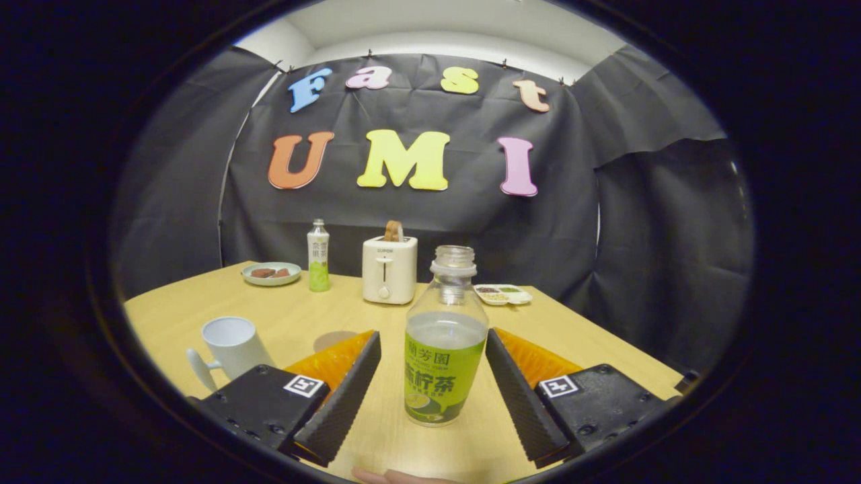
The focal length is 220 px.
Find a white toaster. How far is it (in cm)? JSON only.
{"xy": [390, 261], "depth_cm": 45.1}
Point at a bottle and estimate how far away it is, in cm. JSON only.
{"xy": [446, 318], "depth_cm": 13.2}
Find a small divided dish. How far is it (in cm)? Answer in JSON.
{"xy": [498, 294], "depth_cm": 55.6}
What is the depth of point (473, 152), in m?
0.770
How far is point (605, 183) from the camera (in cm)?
68.9
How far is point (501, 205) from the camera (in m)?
0.770
